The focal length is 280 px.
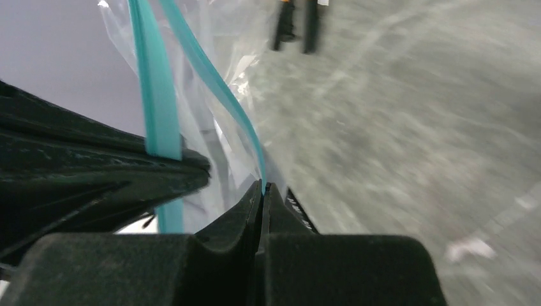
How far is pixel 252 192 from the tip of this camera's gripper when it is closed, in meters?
0.026

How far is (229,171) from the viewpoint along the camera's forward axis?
0.416 metres

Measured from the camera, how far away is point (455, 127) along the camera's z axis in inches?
7.79

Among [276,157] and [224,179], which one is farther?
[224,179]

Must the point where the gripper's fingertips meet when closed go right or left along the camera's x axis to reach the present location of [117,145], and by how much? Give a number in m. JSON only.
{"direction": "left", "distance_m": 0.057}

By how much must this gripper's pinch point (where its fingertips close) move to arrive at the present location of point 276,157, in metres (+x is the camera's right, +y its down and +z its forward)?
(0.007, -0.010, 0.234)

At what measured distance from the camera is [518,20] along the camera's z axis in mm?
166

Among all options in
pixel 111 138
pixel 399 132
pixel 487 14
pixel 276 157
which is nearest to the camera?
pixel 111 138

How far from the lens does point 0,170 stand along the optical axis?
0.080 meters

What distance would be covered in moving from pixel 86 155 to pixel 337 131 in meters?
0.234

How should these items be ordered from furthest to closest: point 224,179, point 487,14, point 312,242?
point 224,179 → point 487,14 → point 312,242

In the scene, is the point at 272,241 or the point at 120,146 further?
the point at 120,146

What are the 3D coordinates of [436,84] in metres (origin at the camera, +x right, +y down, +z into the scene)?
(0.121, -0.051, 0.206)

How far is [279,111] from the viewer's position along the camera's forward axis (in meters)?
0.371

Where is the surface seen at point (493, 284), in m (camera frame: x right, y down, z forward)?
(0.147, 0.089, 0.184)

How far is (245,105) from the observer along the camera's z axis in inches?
17.48

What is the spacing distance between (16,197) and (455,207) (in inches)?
9.77

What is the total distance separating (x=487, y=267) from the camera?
18.7 centimetres

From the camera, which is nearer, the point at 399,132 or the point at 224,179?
the point at 399,132

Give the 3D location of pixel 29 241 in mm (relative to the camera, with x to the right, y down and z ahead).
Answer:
(-93, 34, 103)

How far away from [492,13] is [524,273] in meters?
0.166

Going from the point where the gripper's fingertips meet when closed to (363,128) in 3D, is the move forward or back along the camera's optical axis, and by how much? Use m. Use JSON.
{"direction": "forward", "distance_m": 0.113}

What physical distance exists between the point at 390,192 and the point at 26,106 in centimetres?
24.6

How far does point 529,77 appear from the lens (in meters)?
0.163

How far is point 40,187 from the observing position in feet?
0.321

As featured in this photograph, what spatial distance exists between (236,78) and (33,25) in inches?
13.32

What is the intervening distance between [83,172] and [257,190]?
67 mm
